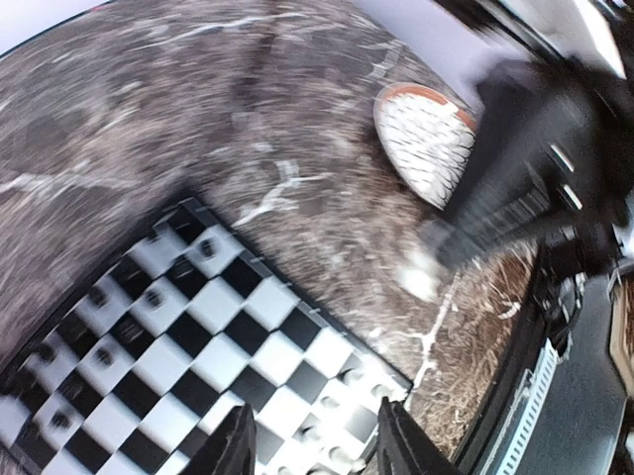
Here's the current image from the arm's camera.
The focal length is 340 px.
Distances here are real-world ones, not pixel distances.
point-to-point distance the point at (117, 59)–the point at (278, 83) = 19.8 cm
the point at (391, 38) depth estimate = 52.4 cm
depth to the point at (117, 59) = 31.2 cm
